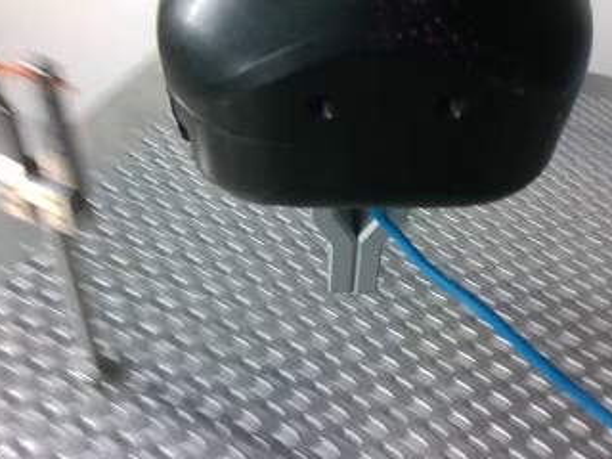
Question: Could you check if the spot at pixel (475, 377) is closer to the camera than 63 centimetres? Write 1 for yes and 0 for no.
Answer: 1

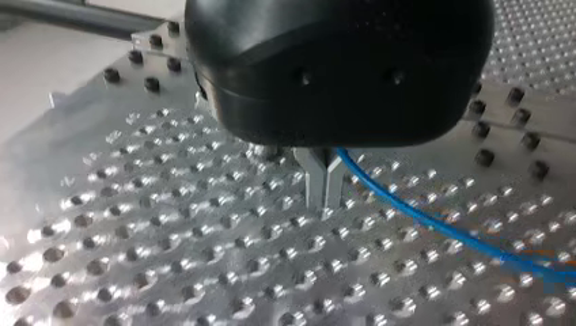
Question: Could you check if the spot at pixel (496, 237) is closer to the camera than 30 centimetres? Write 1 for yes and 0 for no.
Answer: 1

